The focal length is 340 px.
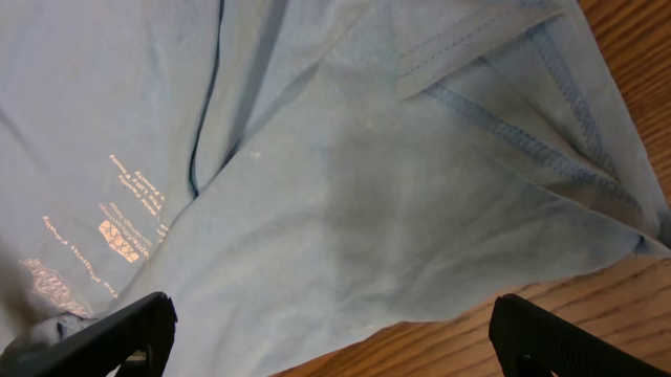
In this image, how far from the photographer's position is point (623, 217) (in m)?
0.142

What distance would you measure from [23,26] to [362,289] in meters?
0.279

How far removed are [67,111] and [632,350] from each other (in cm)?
36.3

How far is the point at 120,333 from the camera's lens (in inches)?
2.81

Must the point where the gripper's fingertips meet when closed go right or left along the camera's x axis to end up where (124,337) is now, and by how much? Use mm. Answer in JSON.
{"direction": "left", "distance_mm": 45}

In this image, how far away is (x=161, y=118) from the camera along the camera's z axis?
21.0 cm

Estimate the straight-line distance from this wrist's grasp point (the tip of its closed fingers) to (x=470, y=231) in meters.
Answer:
0.101

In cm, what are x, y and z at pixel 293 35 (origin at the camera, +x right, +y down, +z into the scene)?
(-1.9, -7.4, 16.4)

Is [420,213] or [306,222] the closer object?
[420,213]

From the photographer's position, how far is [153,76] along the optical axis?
0.661 ft

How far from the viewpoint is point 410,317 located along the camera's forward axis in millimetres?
198

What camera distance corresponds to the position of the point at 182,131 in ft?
0.682

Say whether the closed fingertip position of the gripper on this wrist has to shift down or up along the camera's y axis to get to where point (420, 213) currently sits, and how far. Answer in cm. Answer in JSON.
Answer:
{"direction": "up", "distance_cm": 2.2}

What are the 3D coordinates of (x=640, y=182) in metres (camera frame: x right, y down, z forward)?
(0.124, -0.002, 0.136)

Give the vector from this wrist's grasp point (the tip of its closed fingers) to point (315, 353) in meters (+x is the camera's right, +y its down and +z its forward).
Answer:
(-0.012, 0.082, 0.142)

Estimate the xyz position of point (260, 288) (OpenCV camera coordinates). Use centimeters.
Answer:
(-4.9, 6.9, 23.2)

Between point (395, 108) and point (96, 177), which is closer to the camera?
point (395, 108)

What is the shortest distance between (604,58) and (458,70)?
5.2 cm

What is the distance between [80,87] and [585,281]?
31.5 cm

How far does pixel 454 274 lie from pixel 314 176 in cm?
9.2

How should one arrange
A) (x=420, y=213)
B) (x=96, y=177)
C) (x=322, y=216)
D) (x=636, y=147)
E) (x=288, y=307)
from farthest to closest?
(x=96, y=177), (x=288, y=307), (x=322, y=216), (x=420, y=213), (x=636, y=147)

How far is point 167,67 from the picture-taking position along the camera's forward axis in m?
0.196

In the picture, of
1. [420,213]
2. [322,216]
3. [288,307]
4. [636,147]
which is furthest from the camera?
[288,307]

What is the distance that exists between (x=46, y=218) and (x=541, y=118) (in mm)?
374

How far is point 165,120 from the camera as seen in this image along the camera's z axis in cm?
21.0

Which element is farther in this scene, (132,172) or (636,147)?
(132,172)

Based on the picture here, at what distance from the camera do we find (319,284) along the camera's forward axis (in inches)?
8.39
